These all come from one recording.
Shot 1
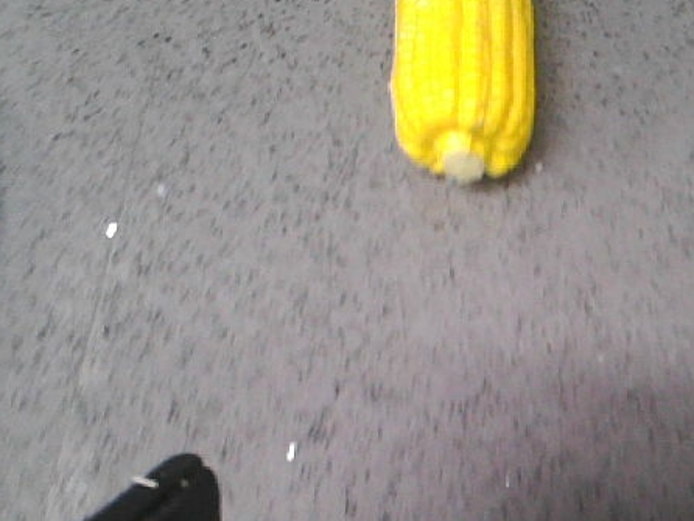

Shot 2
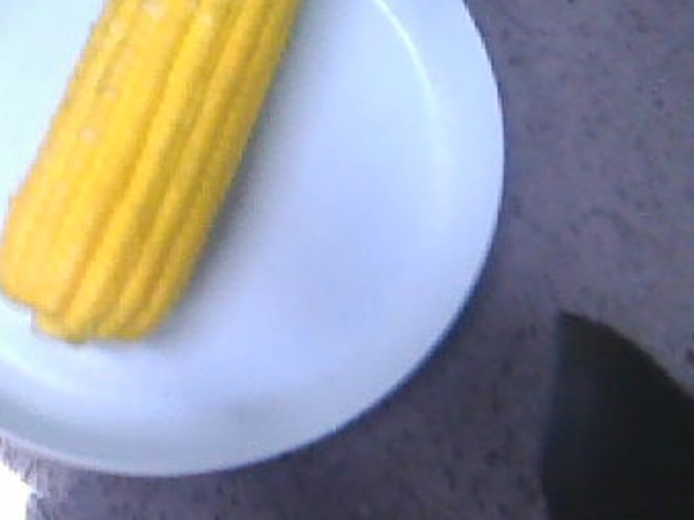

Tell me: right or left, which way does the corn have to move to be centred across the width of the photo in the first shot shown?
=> left
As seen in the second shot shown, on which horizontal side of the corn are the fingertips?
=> right
